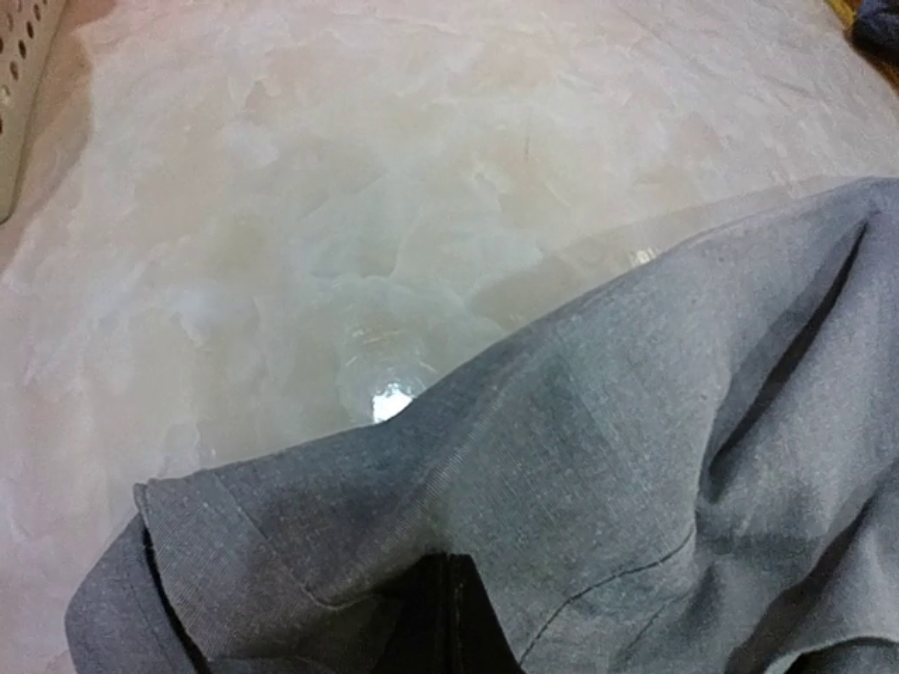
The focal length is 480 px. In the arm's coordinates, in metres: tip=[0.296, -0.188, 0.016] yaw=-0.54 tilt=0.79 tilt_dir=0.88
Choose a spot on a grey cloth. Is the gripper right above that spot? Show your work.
Grey cloth: pixel (663, 476)
Going straight down, the gripper lands at: (438, 566)
Gap right in the image ≈ 0.051 m
Gap up in the image ≈ 0.019 m
Image right, in the arm's axes = (cos(yaw), sin(yaw)) = (cos(-0.54), sin(-0.54)) = (0.858, -0.514)
Image up, in the arm's axes = (-sin(yaw), cos(yaw)) = (0.514, 0.858)
Move = gap right × image right + gap up × image up = 0.051 × (0.858, -0.514) + 0.019 × (0.514, 0.858) = (0.054, -0.010) m
Target = tip + move = (0.296, -0.188) + (0.054, -0.010) = (0.350, -0.198) m
Length of the move = √(0.054² + (-0.010)²) = 0.055 m
Lined up (within 0.02 m)? 0.055 ≥ 0.02, so no
